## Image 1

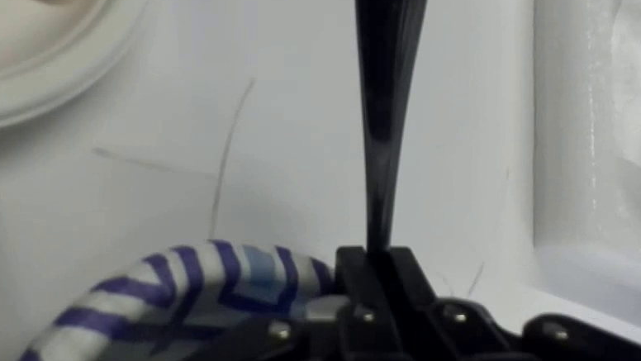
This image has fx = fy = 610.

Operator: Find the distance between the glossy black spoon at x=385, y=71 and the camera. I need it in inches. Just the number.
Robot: 6.0
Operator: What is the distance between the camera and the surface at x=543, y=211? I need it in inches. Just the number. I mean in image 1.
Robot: 11.9
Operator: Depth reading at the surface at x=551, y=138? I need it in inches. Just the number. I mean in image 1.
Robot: 12.3
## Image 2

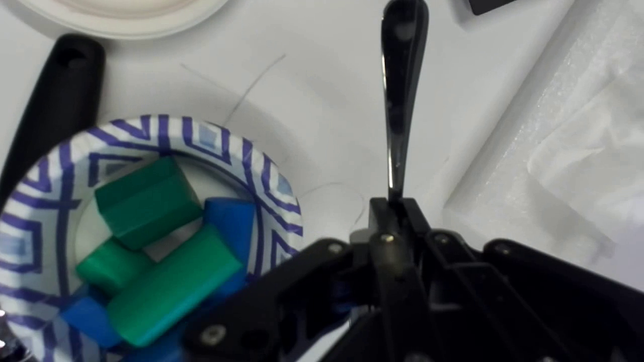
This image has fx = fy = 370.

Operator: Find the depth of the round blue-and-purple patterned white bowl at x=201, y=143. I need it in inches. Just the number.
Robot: 7.8
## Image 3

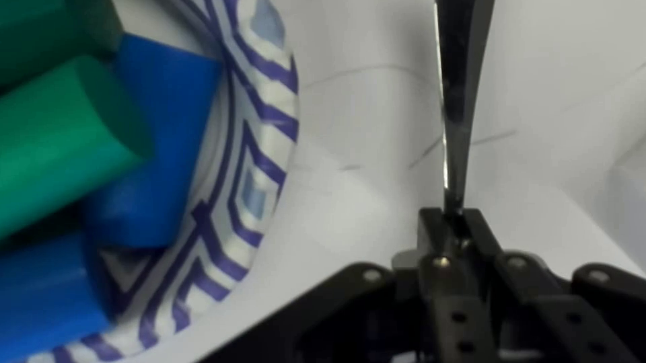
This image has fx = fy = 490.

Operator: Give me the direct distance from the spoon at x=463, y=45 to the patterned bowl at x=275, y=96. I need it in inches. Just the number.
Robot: 2.3
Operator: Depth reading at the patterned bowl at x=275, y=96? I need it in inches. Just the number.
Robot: 5.5
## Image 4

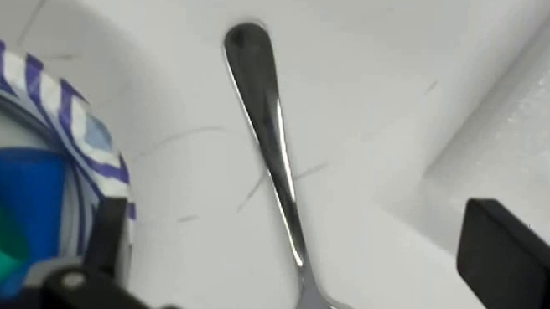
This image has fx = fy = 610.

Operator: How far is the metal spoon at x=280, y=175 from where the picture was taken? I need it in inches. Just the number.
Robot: 10.1
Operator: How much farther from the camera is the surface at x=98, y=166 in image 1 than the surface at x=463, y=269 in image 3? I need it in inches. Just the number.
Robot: 1.9
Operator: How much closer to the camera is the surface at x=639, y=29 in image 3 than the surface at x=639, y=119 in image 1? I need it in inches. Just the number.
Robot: 6.4
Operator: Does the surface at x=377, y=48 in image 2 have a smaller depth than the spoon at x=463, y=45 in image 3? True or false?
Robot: False
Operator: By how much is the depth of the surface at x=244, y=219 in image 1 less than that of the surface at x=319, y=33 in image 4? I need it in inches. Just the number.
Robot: 2.0
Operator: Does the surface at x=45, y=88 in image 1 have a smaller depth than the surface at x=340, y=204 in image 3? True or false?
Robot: True
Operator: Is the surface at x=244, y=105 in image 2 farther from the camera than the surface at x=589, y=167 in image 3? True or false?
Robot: True
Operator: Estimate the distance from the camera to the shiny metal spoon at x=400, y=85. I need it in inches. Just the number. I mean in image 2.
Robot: 5.6
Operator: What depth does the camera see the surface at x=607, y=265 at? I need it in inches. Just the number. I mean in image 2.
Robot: 13.0
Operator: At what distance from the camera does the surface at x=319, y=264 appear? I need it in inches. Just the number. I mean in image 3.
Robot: 7.2
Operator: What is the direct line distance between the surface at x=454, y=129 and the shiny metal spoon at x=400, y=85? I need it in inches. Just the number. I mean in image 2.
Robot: 6.2
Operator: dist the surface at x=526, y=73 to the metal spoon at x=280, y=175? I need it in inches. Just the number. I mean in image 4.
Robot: 3.9
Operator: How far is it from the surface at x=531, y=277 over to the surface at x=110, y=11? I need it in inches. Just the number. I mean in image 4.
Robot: 6.9
